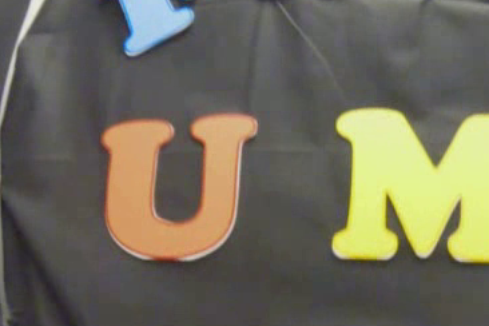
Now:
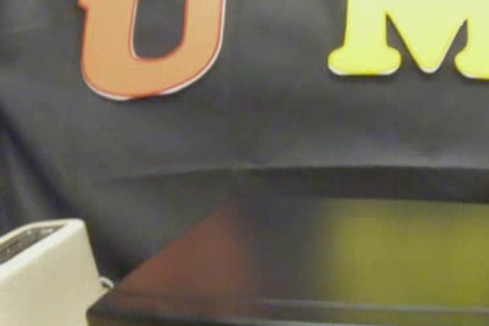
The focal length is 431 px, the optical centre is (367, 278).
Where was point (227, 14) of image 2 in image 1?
[241, 184]
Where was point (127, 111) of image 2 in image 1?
[149, 270]
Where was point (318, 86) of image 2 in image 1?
[323, 266]
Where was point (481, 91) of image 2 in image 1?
[471, 273]
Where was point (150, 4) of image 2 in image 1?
[170, 159]
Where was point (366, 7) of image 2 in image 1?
[369, 185]
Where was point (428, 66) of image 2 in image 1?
[422, 250]
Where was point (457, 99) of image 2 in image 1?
[448, 281]
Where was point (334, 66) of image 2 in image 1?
[338, 249]
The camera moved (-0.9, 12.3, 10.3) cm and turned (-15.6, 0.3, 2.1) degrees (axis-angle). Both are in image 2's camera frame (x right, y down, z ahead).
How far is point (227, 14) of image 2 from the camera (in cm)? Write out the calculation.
Match in image 1: (241, 184)
Lens distortion: too large to triangulate
Estimated depth ≈ 53.7 cm
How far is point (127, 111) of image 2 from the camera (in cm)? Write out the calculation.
Match in image 1: (149, 270)
Lens distortion: too large to triangulate
Estimated depth ≈ 57.8 cm
